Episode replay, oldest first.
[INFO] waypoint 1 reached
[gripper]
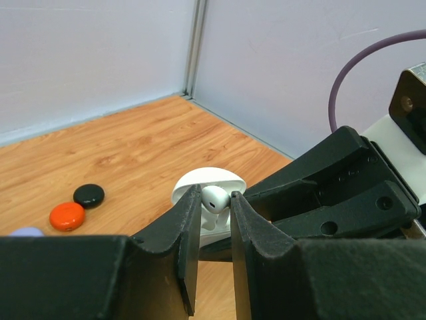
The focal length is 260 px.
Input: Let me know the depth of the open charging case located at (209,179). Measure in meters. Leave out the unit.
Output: 0.152
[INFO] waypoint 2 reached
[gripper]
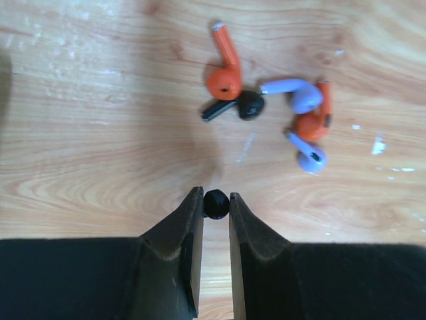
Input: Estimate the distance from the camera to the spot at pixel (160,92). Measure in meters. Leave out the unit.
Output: 0.125
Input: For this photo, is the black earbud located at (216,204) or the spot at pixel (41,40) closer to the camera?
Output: spot at pixel (41,40)
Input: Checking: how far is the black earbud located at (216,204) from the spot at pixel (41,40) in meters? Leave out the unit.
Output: 0.108
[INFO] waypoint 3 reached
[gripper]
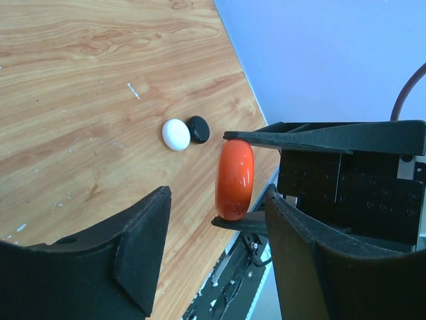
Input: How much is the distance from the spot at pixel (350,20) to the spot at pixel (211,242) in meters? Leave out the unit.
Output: 0.589
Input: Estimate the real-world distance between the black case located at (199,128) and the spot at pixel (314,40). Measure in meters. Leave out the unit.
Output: 0.430
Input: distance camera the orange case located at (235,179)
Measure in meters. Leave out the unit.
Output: 0.137
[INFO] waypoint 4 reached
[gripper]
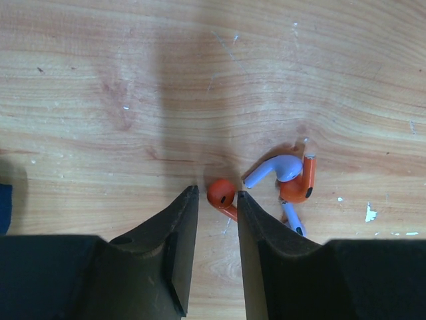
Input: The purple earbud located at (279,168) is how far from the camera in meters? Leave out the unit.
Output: 0.135
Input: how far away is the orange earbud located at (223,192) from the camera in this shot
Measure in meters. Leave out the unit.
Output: 0.145
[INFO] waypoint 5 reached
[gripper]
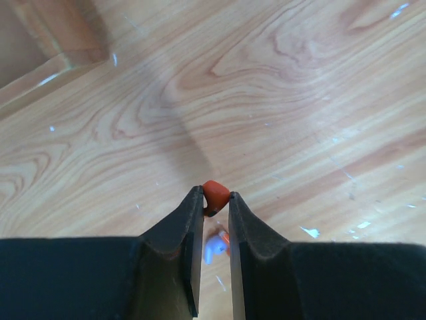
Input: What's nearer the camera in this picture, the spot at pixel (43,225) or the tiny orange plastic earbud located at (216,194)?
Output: tiny orange plastic earbud located at (216,194)
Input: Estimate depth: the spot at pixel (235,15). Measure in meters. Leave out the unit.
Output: 0.145
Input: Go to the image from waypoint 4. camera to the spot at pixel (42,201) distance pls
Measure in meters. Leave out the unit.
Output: 0.148
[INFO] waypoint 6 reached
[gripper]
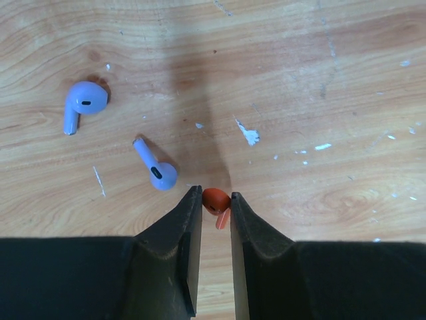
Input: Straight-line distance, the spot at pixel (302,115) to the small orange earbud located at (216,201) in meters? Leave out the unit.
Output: 0.064
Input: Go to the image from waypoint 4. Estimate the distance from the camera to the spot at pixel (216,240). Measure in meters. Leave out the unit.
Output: 0.174
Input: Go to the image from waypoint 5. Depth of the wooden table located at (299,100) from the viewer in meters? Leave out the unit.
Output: 0.166
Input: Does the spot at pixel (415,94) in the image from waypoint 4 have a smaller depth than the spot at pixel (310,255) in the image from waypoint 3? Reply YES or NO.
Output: NO
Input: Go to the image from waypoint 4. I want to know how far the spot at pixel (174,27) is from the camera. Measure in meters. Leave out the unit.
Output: 0.107
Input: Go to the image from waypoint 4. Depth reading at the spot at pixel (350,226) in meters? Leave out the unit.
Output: 0.174
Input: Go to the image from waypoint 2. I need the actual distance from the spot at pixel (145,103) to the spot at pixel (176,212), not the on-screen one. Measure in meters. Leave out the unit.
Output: 0.057
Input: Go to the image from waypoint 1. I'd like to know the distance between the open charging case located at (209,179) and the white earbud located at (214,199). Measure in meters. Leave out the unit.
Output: 0.018
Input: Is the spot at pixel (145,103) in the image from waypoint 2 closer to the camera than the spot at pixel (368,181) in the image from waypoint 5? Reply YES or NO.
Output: YES
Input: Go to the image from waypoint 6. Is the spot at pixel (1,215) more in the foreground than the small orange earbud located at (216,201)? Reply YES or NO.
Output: NO
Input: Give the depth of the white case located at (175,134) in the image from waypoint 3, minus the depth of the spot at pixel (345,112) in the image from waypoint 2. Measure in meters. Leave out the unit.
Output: 0.239
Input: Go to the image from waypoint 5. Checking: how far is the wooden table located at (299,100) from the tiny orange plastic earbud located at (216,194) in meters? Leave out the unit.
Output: 0.084
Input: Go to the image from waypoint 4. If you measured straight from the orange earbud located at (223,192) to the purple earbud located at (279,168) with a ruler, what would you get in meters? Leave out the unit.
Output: 0.034
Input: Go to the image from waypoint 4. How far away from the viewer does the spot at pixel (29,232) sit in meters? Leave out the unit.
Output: 0.160
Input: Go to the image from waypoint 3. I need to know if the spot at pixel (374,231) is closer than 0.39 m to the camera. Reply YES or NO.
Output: YES
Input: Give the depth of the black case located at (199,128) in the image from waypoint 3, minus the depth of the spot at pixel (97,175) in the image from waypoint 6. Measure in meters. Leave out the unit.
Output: 0.287
